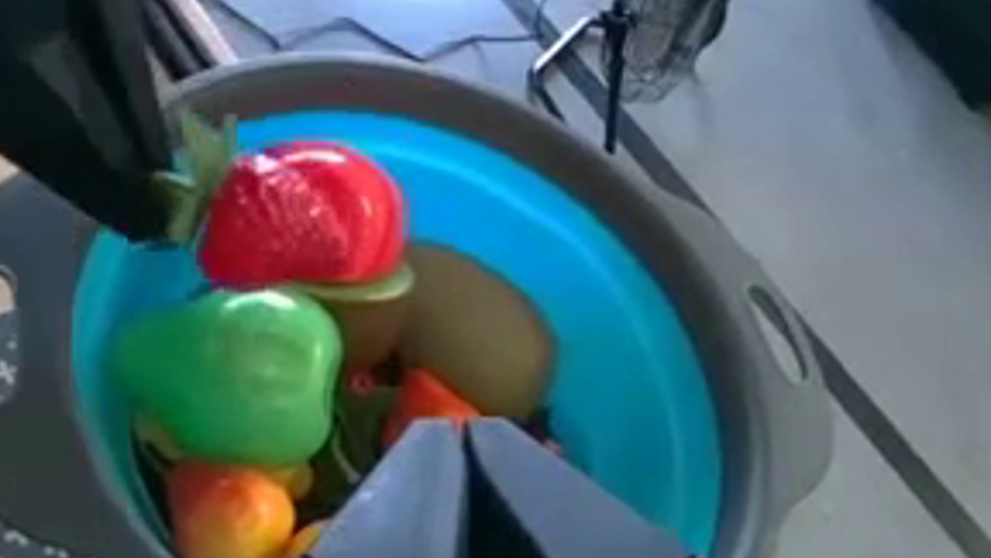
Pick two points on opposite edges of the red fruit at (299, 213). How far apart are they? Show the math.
Real span ≈ 4.0 cm
Opposite edges: (297, 142), (302, 280)
Span in pixels = sqrt((302 - 297)^2 + (280 - 142)^2) = 138 px
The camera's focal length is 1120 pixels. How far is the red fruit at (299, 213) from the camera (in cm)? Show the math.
Distance from the camera = focal length * real span / span in pixels = 1120 * 4.0 / 138 = 32.5 cm
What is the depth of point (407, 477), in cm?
8.9
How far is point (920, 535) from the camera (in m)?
1.770
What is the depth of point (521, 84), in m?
2.119
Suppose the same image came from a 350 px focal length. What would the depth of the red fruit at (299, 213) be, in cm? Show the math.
Distance from the camera = focal length * real span / span in pixels = 350 * 4.0 / 138 = 10.1 cm
